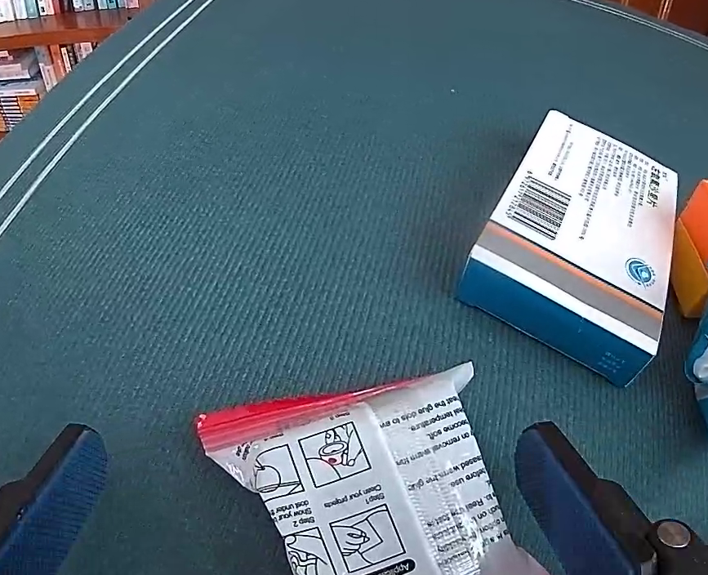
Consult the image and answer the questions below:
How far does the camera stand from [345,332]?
0.475ft

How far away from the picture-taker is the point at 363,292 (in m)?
0.154

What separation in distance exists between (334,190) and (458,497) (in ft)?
0.395

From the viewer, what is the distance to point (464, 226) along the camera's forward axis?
17.5 cm

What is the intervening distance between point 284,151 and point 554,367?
0.420 ft

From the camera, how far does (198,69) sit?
232mm

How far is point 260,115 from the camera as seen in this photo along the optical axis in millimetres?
207

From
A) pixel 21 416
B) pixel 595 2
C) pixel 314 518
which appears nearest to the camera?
pixel 314 518

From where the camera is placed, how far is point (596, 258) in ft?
0.467

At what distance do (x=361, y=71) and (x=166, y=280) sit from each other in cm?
15.1

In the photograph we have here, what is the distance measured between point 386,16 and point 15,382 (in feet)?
0.934

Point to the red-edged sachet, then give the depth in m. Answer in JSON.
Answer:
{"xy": [375, 531], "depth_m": 0.087}

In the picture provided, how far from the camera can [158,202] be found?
172 millimetres

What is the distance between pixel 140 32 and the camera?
25.9cm

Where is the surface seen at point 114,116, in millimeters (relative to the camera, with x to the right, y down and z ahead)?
(-109, -79, 204)

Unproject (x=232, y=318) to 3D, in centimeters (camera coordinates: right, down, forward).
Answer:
(-3.6, 0.9, 14.5)

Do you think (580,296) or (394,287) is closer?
(580,296)

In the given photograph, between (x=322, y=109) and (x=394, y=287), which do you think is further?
(x=322, y=109)
